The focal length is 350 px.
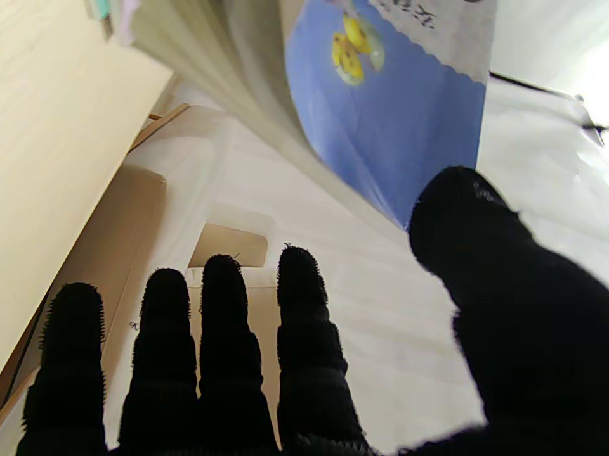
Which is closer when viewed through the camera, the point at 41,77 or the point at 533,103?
the point at 41,77

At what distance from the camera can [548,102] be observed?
1.038 metres

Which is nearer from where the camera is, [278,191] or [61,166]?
[61,166]

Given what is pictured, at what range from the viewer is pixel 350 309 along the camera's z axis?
1.900 ft

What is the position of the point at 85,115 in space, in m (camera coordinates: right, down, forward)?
(-0.260, -0.134, 0.379)

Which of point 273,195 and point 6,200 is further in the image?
point 273,195

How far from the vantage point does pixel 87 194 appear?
0.444m

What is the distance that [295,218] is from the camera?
2.135 feet

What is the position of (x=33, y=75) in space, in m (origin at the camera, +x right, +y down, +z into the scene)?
(-0.237, -0.135, 0.272)

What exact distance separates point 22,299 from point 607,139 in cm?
130.1

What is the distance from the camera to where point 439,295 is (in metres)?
0.639

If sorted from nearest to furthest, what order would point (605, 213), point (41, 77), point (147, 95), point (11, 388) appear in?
point (41, 77)
point (11, 388)
point (147, 95)
point (605, 213)

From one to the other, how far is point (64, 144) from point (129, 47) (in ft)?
0.550

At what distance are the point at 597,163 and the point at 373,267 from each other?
66.8 cm

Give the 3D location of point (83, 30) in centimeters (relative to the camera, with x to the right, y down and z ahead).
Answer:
(-22.4, -20.2, 32.1)

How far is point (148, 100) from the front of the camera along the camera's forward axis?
557 millimetres

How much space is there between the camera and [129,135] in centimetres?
53.3

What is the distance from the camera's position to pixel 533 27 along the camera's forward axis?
3.210ft

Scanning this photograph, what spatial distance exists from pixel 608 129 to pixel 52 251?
4.286 ft

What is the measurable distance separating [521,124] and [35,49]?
104.6 centimetres

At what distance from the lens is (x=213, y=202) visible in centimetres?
62.8

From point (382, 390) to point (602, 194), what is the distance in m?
0.693

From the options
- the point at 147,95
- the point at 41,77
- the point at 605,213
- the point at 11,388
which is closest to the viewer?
the point at 41,77
